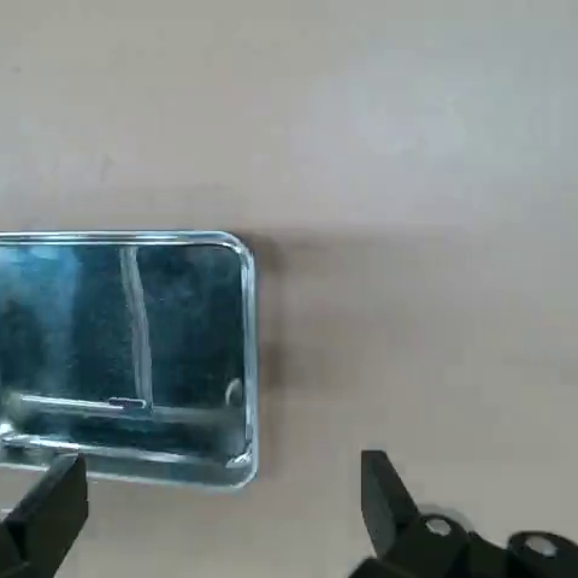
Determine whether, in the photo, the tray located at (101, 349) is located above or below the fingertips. Above
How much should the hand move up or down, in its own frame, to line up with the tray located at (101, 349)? 2.1 centimetres down
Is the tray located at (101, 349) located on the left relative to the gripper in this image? Yep
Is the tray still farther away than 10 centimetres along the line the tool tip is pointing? Yep
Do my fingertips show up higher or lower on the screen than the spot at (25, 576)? Higher
